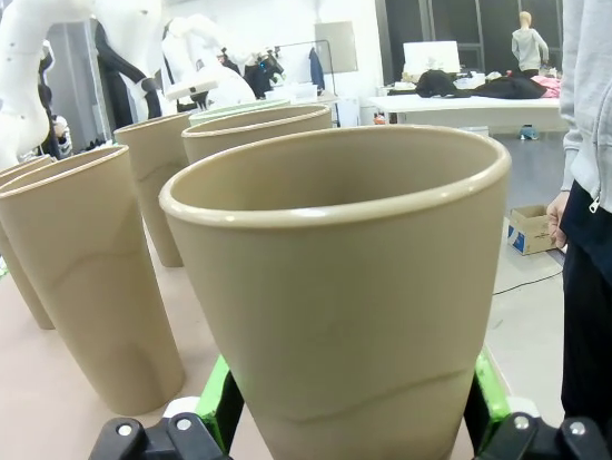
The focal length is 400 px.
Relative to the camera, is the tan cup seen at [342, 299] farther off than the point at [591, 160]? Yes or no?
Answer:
no
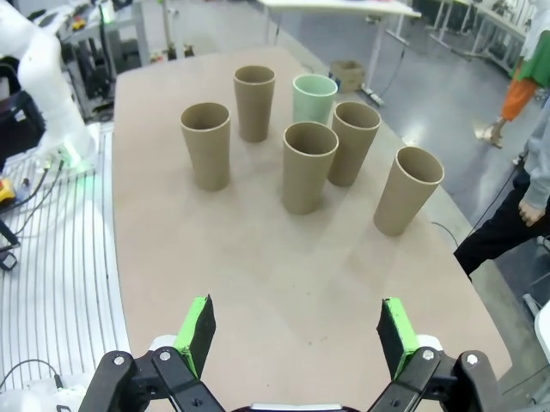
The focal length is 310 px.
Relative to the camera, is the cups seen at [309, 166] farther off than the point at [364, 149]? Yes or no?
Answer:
no
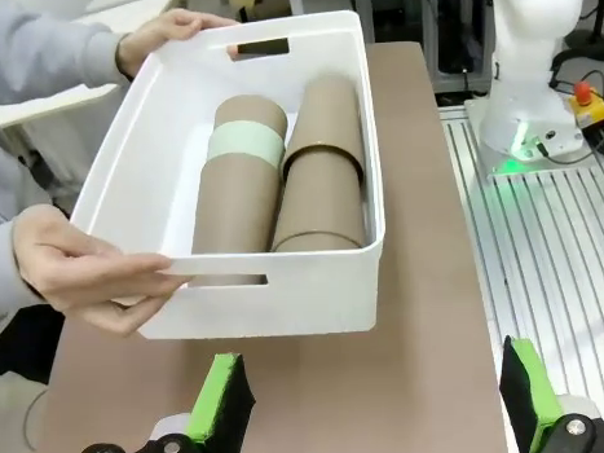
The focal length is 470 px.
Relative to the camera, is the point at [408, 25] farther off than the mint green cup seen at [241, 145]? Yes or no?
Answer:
yes
